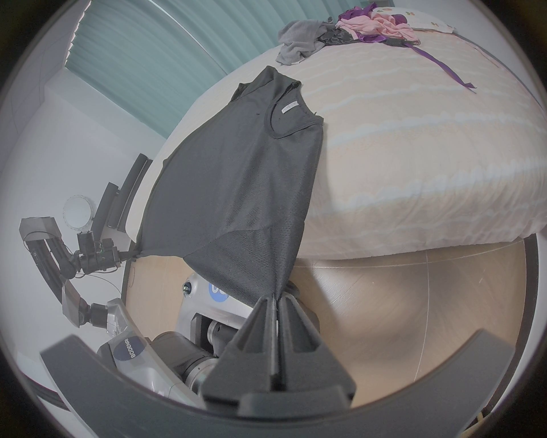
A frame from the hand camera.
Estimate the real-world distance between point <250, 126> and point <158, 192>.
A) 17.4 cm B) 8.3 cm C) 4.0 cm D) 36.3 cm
D)
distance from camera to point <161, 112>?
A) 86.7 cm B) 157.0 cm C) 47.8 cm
B)
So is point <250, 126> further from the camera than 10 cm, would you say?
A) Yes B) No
A)
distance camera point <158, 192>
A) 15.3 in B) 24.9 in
A)
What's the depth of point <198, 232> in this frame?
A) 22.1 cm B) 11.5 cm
A)
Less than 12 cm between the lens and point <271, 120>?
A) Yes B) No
B)
